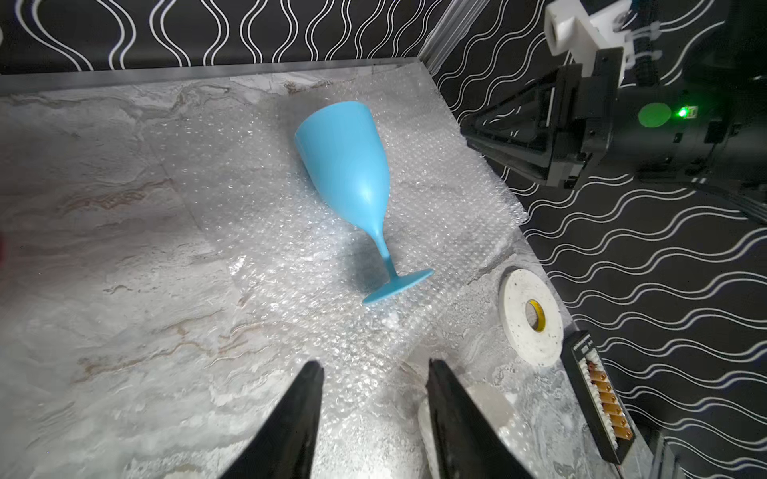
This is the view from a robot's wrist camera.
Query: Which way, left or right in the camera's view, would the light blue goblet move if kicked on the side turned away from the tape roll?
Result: right
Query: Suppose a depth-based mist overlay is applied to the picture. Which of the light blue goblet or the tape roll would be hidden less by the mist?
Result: the light blue goblet
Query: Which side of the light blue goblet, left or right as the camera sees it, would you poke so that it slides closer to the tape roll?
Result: left
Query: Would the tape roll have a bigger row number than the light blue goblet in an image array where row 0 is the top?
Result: yes
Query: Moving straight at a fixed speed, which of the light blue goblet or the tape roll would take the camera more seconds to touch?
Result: the tape roll
